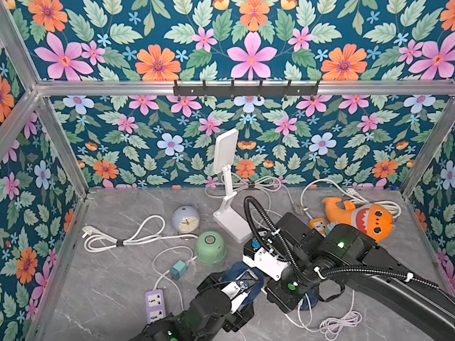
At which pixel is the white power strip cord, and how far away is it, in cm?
(353, 195), 118.3 cm
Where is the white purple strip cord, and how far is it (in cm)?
(151, 227), 111.5 cm
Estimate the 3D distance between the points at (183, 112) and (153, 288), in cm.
53.2
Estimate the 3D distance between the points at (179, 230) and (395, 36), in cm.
79.4
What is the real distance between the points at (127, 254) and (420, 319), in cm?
83.2
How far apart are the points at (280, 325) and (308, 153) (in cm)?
58.2
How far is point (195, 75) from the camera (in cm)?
93.5
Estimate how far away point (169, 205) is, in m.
1.192
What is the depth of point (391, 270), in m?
0.473
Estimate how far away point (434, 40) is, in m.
0.871
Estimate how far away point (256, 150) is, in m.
1.144
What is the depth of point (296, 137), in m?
1.104
